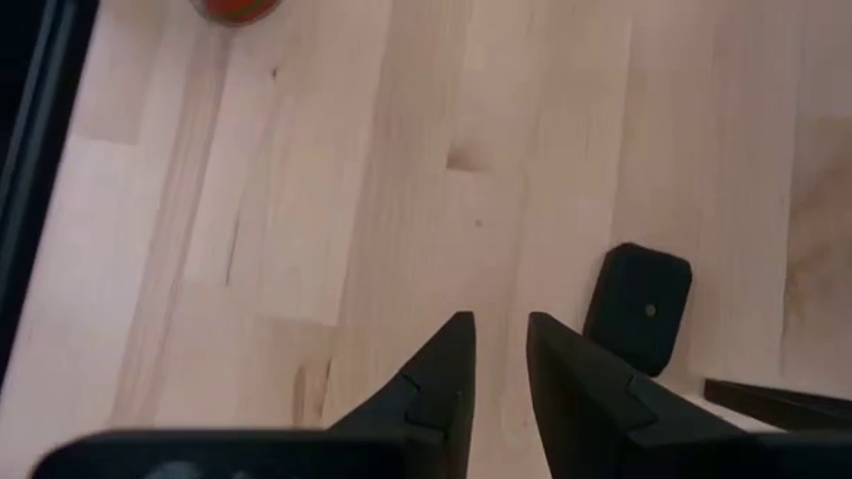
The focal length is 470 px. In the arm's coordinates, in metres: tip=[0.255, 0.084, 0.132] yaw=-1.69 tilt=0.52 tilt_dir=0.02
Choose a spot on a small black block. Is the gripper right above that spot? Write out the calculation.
Small black block: pixel (643, 282)
Going straight down, the gripper lands at: (500, 338)
Offset right in the picture ≈ 0.071 m
Offset up in the picture ≈ 0.027 m
Picture right, in the arm's axes = (cos(yaw), sin(yaw)) = (cos(-1.69), sin(-1.69)) = (-0.119, -0.993)
Picture up, in the arm's axes = (-sin(yaw), cos(yaw)) = (0.993, -0.119)
Move = offset right · picture right + offset up · picture up = 0.071 · (-0.119, -0.993) + 0.027 · (0.993, -0.119) = (0.018, -0.074) m
Goal = tip + move = (0.255, 0.084) + (0.018, -0.074) = (0.273, 0.010) m
Distance to move = √(0.018² + (-0.074)²) = 0.076 m
Lined up (within 0.02 m)? 0.076 ≥ 0.02, so no
